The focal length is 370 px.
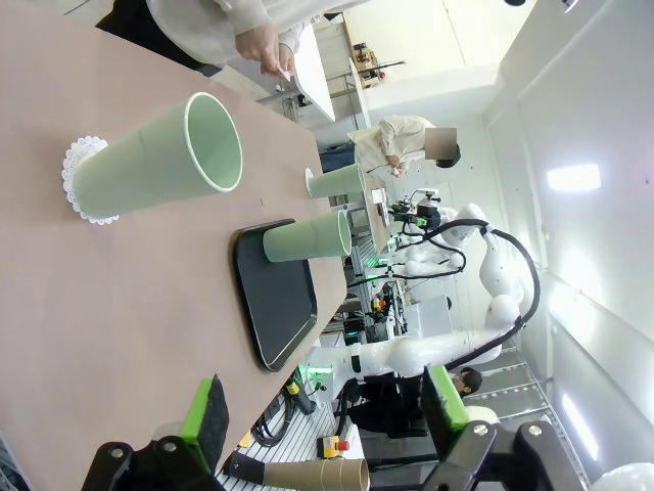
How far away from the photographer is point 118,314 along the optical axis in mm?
345

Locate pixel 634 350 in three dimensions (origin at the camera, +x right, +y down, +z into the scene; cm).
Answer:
(236.6, 77.0, 204.7)

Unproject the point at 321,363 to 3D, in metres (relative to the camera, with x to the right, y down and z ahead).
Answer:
(-0.011, 0.367, 1.159)

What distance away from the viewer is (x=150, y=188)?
28.6cm

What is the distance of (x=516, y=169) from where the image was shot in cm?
415.5

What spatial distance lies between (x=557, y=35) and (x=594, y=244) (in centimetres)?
183.5

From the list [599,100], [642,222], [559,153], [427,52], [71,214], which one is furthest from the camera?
[427,52]

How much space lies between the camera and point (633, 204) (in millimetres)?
1962

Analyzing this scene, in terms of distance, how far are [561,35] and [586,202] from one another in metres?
1.456

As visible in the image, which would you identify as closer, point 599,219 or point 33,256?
point 33,256

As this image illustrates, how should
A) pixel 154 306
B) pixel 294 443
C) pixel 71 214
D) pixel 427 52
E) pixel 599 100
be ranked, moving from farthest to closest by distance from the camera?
pixel 427 52 > pixel 599 100 > pixel 294 443 > pixel 154 306 > pixel 71 214

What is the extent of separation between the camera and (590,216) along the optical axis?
2.615m

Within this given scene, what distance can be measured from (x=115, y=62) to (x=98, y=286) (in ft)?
0.921

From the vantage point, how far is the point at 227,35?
67.6cm

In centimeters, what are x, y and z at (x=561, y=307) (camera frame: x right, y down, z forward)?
(252.0, 61.4, 336.3)

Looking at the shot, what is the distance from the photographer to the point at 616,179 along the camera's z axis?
2116 mm

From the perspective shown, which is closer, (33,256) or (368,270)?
(33,256)

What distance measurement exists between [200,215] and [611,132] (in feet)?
9.390

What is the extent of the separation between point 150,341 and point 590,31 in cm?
313.2

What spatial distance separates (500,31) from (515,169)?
1.910 m

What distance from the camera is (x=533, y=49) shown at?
9.274 feet

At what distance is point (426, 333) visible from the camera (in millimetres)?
2678
